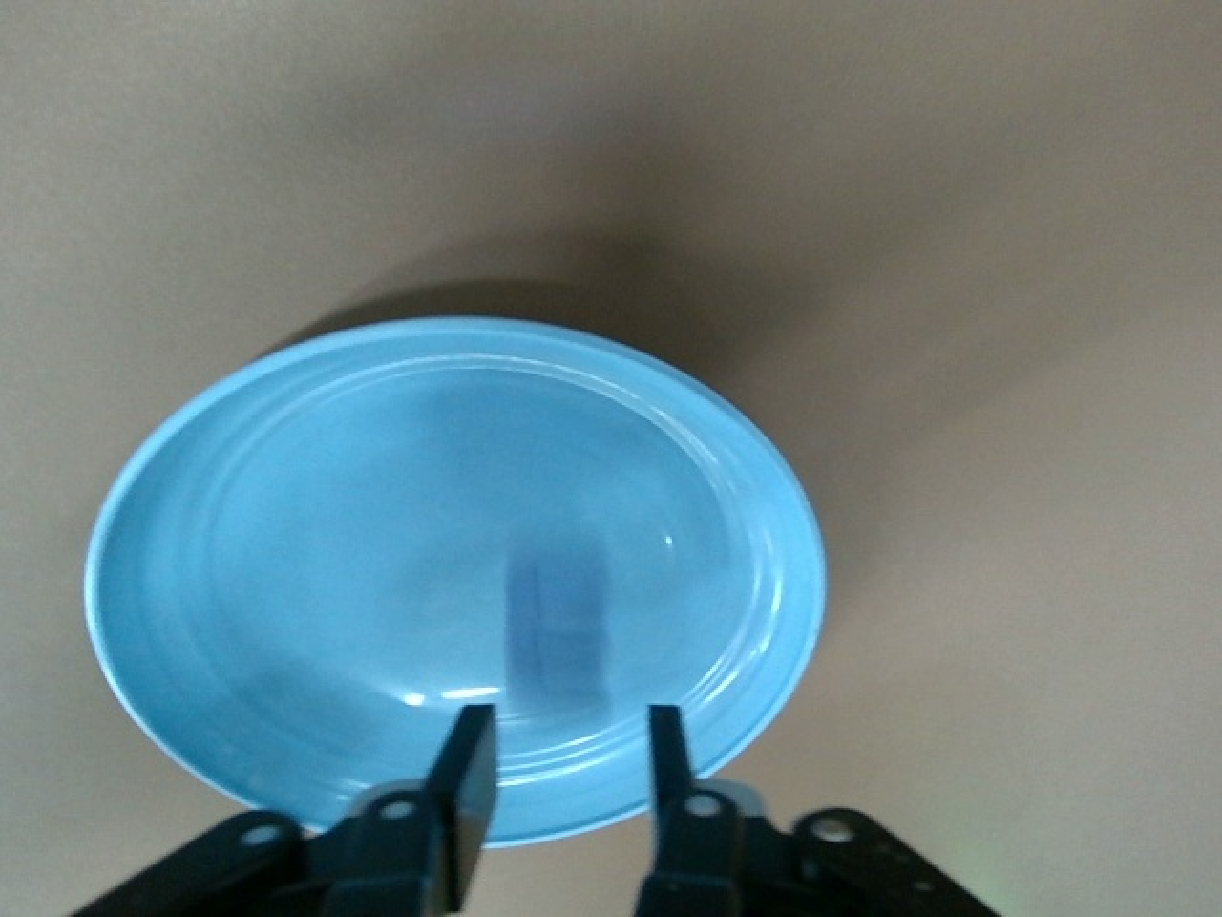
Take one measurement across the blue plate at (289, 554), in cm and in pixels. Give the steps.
Real size ≈ 19.1 cm
Opposite edges: (90, 539), (821, 618)
Apparent size = √((821 - 90)² + (618 - 539)²) = 735 px
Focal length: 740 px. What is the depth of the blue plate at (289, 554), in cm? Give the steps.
Distance = focal length × real size / apparent size = 740 × 19.1 / 735 = 19.2 cm
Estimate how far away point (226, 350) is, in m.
0.181
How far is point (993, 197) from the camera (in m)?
0.187
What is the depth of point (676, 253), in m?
0.184
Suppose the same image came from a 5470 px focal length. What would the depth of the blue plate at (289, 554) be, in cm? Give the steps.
Distance = focal length × real size / apparent size = 5470 × 19.1 / 735 = 142.1 cm
